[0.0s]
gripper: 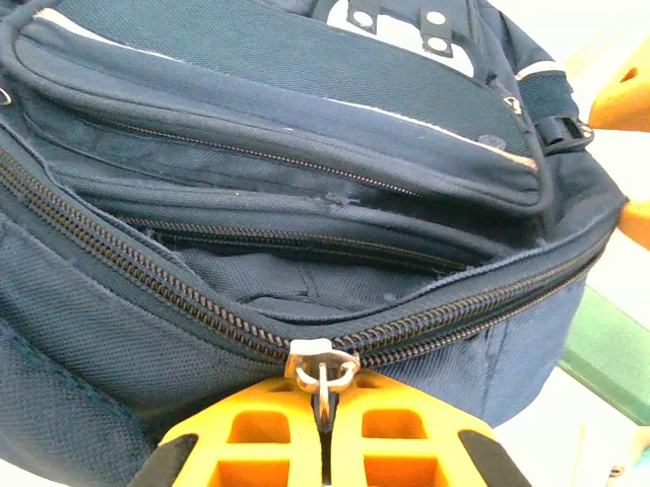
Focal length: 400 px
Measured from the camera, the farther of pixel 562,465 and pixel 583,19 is pixel 583,19.
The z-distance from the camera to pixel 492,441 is 5.9 cm.
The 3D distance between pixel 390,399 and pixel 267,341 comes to 2.5 cm.
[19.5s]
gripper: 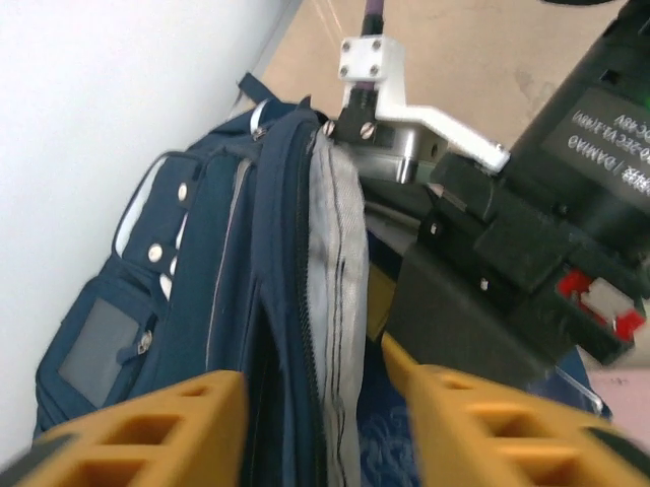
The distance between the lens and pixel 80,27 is 39.0 cm.
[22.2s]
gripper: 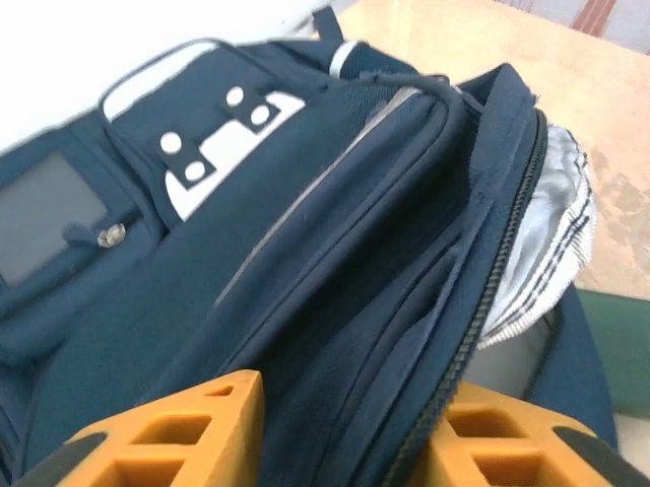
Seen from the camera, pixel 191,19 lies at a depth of 39.7 cm.
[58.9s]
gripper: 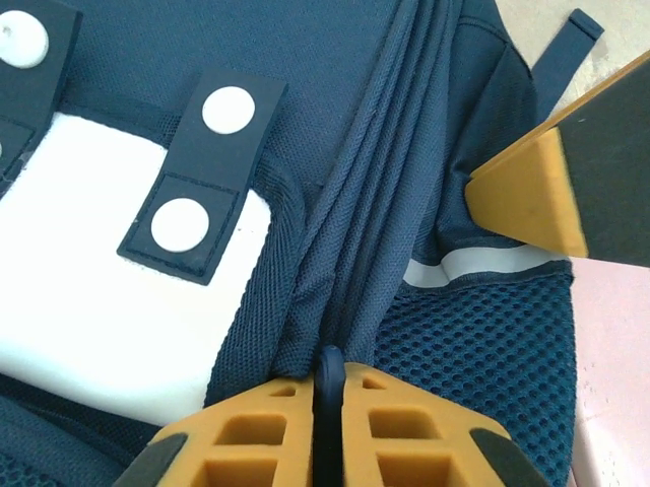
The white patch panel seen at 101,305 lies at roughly 8.8 cm from the camera.
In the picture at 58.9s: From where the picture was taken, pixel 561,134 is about 9.8 cm away.
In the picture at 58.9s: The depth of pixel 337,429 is 7.3 cm.
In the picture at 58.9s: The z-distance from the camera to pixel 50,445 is 7.8 cm.
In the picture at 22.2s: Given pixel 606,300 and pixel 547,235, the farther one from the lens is pixel 606,300.
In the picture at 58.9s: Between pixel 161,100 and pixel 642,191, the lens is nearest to pixel 642,191.
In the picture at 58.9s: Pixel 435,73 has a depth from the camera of 11.9 cm.
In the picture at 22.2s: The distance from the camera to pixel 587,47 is 40.4 cm.
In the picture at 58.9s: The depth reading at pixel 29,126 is 9.7 cm.
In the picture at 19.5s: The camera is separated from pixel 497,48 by 38.2 cm.
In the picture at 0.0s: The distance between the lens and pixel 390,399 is 7.3 cm.
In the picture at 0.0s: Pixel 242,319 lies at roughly 7.5 cm from the camera.
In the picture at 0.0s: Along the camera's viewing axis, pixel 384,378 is 8.3 cm out.
